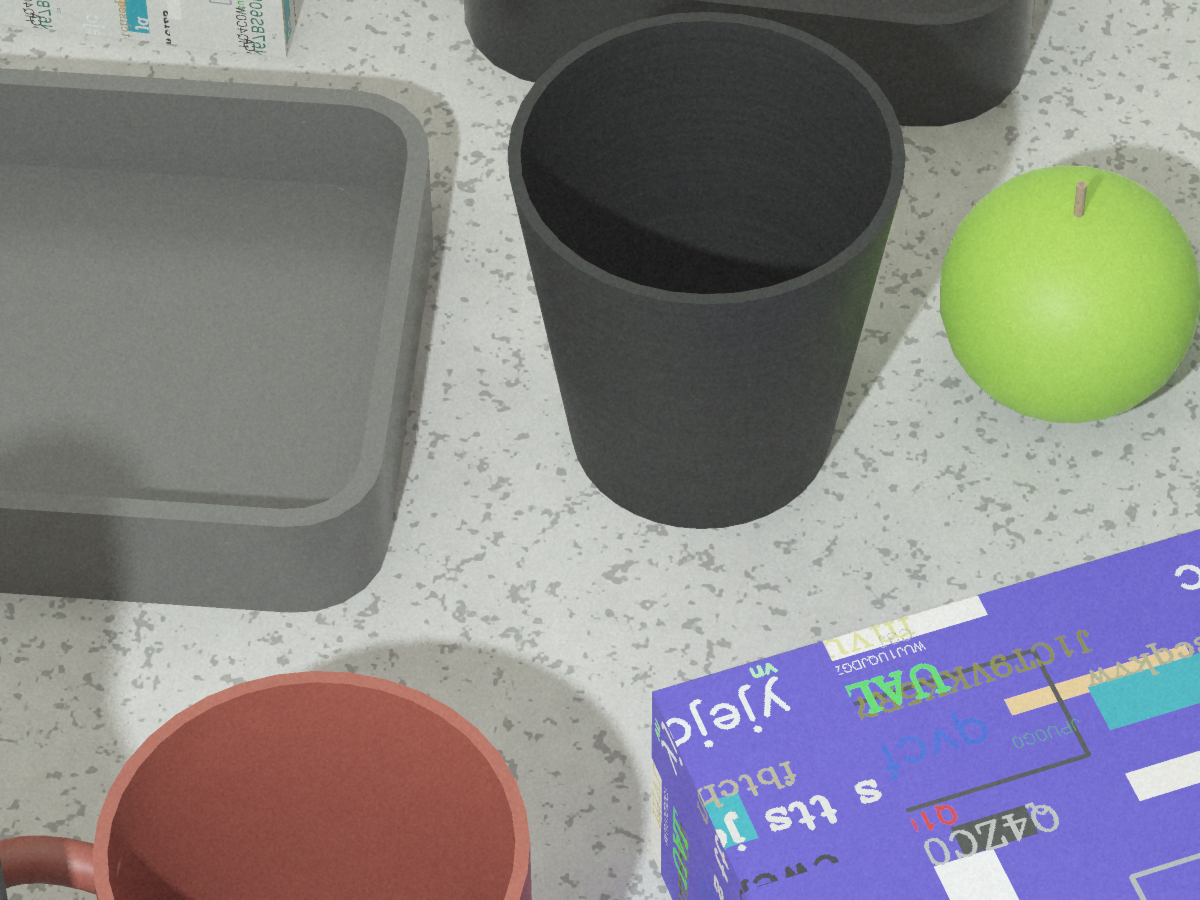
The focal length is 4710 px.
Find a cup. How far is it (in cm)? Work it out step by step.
Pixel: (704, 208)
Edge pixels: (672, 14), (788, 503)
Size in the image = √((788 − 672)² + (503 − 14)²) = 503 px
Real size ≈ 12.2 cm
Distance = focal length × real size ÷ size in the image = 4710 × 12.2 ÷ 503 = 114.2 cm
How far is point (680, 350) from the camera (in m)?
1.07
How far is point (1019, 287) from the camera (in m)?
1.11
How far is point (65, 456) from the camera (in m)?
1.15
